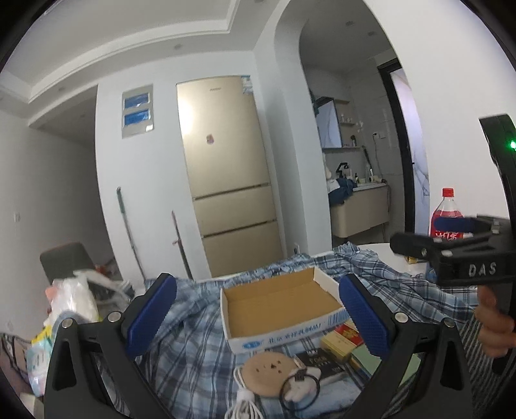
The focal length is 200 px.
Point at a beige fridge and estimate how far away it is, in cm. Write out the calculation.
Location: (224, 153)
Edges: (189, 181), (267, 167)
Size in pixels = sqrt((267 - 189)^2 + (181 - 167)^2) = 79 px
Actual size ≈ 50.9 cm
Distance from the camera = focal length * actual size / size in pixels = 200 * 50.9 / 79 = 128.9 cm
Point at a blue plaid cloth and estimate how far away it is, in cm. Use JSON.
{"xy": [189, 363], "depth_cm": 24.1}
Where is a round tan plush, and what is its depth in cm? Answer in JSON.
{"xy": [266, 371], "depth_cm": 20.9}
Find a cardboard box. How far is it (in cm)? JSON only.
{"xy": [283, 309], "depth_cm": 38.5}
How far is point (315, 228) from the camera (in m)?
1.529
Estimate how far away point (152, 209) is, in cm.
155.6
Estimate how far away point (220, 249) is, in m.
1.266
